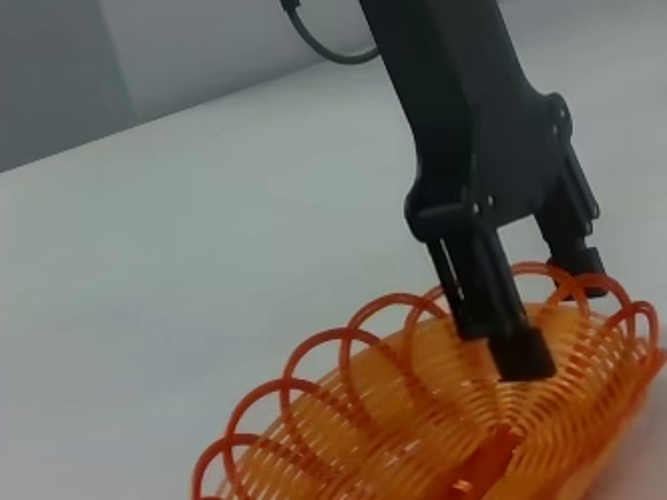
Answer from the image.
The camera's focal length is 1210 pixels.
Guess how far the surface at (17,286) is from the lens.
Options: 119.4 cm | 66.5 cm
66.5 cm
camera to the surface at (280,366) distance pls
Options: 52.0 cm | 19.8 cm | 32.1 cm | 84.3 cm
52.0 cm
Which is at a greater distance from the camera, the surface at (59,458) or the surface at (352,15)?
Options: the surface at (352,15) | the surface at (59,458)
the surface at (352,15)
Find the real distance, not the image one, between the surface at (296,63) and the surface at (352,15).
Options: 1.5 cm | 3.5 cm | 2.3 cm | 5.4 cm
5.4 cm
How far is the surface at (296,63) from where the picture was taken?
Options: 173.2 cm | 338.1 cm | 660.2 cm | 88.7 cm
88.7 cm
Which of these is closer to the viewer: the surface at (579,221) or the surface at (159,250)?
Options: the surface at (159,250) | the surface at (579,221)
the surface at (579,221)
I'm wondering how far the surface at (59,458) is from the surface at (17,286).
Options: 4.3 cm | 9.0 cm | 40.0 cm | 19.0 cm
19.0 cm
